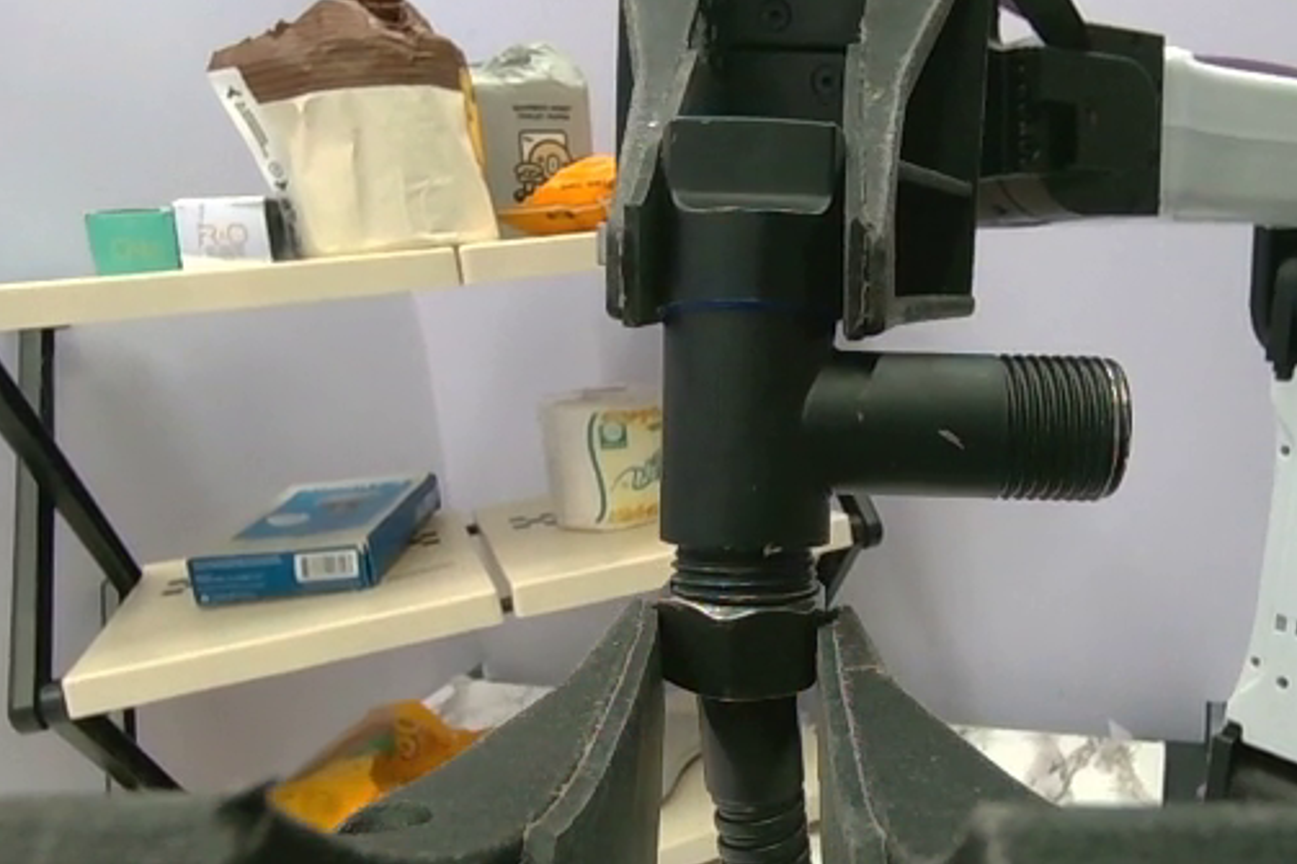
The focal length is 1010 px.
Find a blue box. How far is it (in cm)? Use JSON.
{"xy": [331, 537], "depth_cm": 66.2}
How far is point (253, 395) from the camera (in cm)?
85.2
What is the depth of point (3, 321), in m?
0.484
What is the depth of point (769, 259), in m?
0.130
